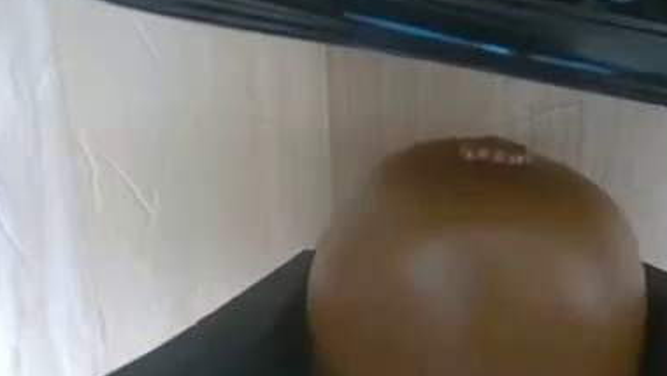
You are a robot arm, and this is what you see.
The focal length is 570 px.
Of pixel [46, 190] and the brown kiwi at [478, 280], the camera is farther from pixel [46, 190].
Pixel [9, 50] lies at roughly 106 mm from the camera.
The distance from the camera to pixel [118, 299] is 117 mm.
